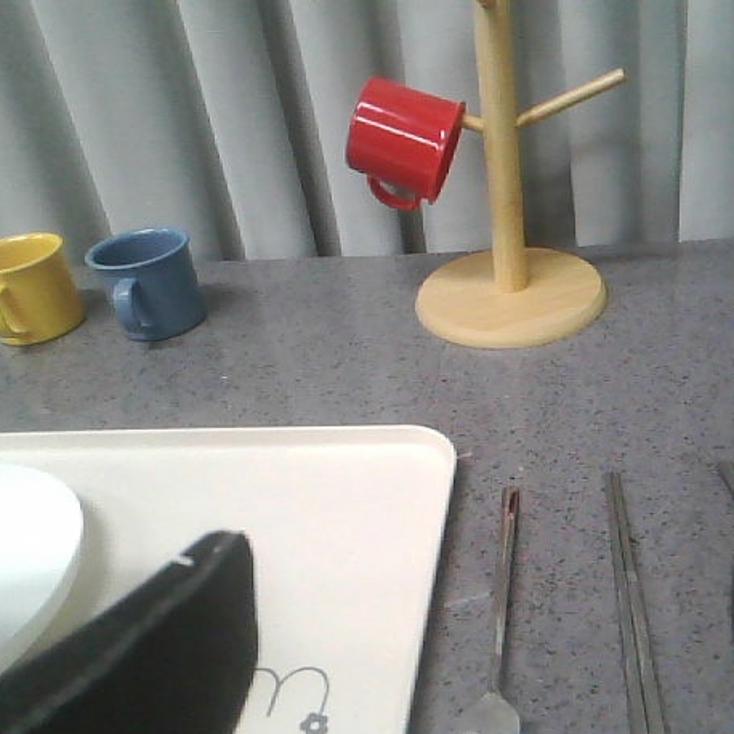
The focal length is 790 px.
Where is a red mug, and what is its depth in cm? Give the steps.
Location: (404, 129)
Endpoints: (349, 130), (448, 161)
Span in pixels = √((448 − 349)² + (161 − 130)²) = 104 px
True span ≈ 7.1 cm
Distance from the camera = focal length × true span / span in pixels = 790 × 7.1 / 104 = 53.9 cm
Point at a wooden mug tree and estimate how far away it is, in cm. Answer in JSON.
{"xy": [515, 295], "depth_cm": 60.1}
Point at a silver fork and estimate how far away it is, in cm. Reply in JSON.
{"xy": [491, 725], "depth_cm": 32.1}
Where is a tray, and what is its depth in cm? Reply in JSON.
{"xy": [340, 508], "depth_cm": 43.2}
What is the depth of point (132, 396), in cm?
54.7
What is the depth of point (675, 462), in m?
0.444
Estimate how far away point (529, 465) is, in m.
0.452
